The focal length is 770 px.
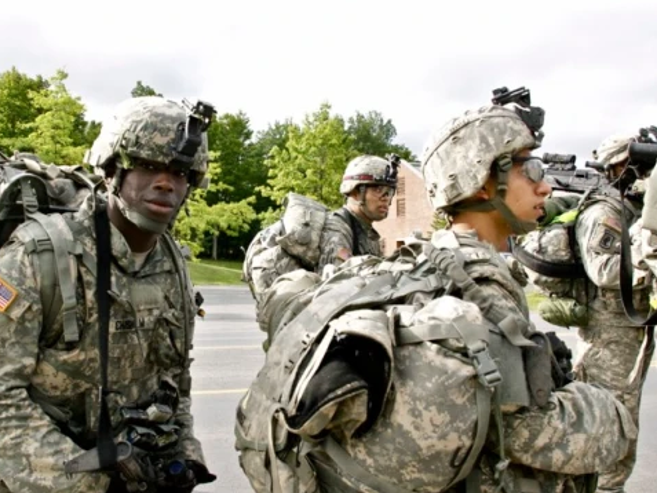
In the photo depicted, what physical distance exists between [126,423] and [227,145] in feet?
169

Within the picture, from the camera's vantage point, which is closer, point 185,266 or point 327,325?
point 327,325

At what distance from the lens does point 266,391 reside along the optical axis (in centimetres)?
233

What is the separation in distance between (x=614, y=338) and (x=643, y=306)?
302mm

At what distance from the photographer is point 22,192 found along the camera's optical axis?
2.77m

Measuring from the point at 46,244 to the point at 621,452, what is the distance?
6.17ft

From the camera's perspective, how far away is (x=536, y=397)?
7.14ft

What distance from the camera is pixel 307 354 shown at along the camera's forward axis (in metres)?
2.12

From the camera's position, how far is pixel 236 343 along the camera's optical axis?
12432 millimetres

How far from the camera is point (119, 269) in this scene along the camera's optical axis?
9.03ft

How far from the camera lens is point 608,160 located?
18.3 ft

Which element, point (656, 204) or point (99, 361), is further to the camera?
point (656, 204)

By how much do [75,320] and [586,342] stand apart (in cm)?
400

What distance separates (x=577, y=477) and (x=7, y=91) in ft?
111

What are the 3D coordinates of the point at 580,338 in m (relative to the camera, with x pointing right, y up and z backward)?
(1.75, -0.64, -5.62)

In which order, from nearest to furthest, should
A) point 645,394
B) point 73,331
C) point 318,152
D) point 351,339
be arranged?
point 351,339 → point 73,331 → point 645,394 → point 318,152

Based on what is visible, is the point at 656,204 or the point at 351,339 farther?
the point at 656,204

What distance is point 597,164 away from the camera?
5828 mm

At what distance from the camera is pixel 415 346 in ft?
6.84

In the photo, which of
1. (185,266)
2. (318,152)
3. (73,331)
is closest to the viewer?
(73,331)

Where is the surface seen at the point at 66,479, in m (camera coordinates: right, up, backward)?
(-0.83, -0.74, -2.38)

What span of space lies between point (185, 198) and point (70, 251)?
53 cm

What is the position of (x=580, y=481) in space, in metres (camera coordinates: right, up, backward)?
(0.73, -0.69, -2.37)
